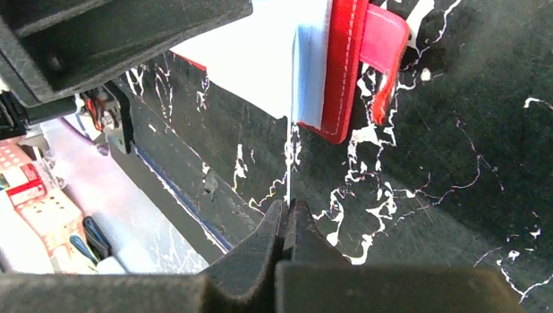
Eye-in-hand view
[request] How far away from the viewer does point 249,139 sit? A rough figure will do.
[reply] roughly 23 cm
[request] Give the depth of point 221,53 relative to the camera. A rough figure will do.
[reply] roughly 20 cm
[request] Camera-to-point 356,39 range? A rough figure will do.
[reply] roughly 14 cm
